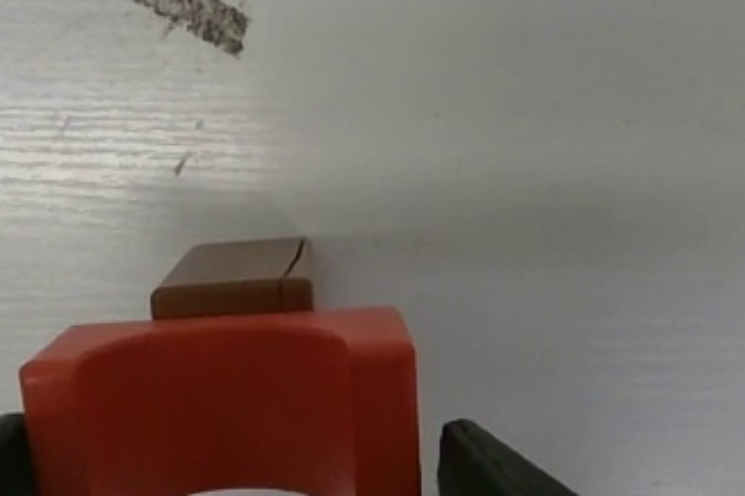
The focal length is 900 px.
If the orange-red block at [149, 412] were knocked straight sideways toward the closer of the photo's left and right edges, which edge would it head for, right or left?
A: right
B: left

B: left

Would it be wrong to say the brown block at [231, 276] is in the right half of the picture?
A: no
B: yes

B: yes

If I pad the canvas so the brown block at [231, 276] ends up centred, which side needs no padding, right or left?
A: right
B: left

A: right

